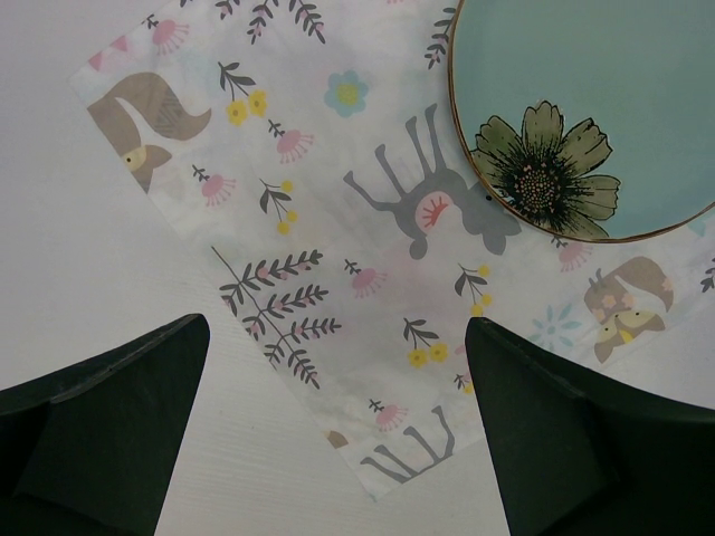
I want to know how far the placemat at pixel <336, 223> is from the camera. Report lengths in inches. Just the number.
11.1

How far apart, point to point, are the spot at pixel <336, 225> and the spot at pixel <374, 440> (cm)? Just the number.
15.7

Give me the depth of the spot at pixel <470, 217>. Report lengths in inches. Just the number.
11.0

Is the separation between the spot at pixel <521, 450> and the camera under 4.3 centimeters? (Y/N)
N

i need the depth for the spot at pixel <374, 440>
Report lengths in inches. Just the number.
12.4

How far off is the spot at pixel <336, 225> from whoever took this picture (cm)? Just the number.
28.1

